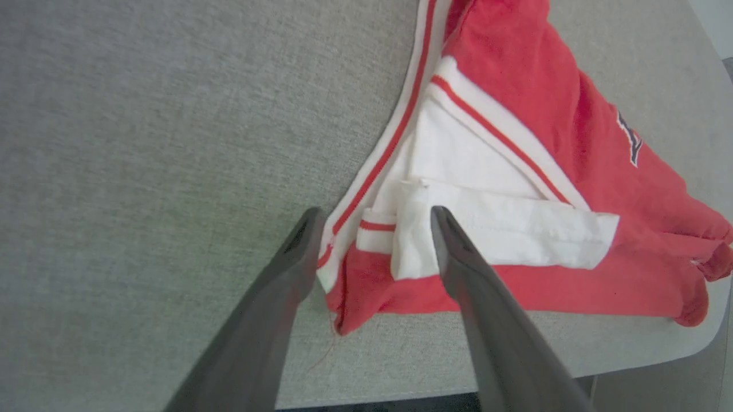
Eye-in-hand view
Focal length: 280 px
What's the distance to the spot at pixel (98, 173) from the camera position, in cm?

9 cm

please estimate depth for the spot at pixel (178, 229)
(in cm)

10 cm

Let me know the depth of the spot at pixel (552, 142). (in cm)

15 cm

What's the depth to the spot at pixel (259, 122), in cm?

11 cm

